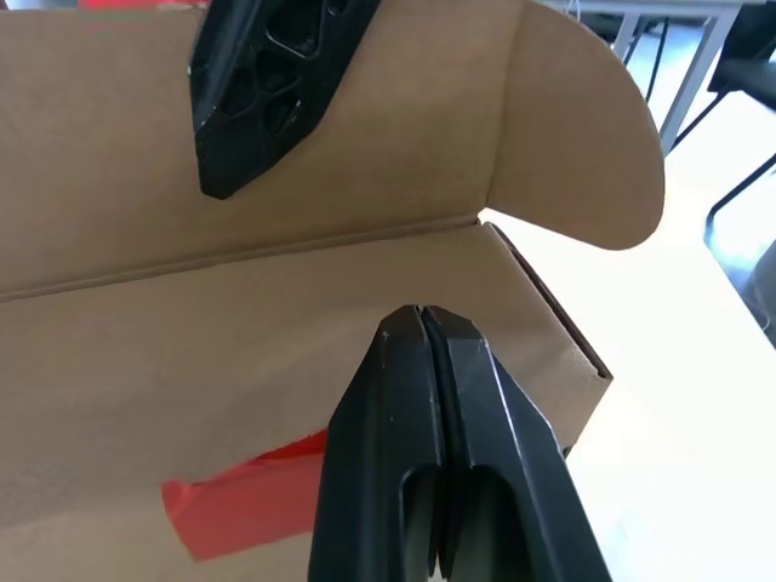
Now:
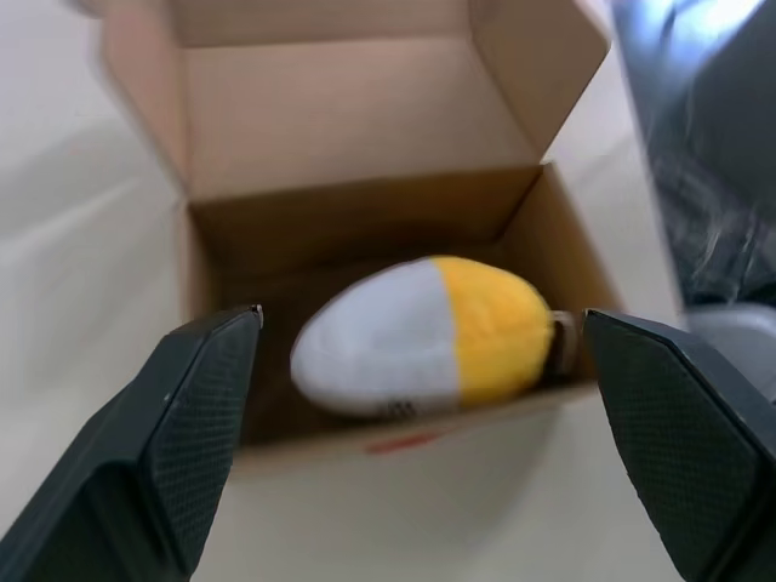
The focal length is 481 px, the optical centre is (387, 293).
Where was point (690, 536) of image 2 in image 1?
on the gripper
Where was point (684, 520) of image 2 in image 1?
on the gripper
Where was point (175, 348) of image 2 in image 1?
on the gripper
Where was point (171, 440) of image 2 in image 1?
on the gripper
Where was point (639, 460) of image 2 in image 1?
on the gripper
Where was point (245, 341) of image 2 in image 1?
on the gripper
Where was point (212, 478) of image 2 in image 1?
on the gripper
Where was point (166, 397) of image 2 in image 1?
on the gripper
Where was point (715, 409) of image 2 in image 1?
on the gripper
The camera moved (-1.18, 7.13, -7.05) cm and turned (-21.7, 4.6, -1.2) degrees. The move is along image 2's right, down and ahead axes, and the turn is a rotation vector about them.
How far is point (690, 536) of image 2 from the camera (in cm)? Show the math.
Match in image 1: it moves with the camera, so can't triangulate
Depth by eye ≈ 6.6 cm
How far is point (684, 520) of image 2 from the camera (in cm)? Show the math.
Match in image 1: it moves with the camera, so can't triangulate
Depth by eye ≈ 6.8 cm
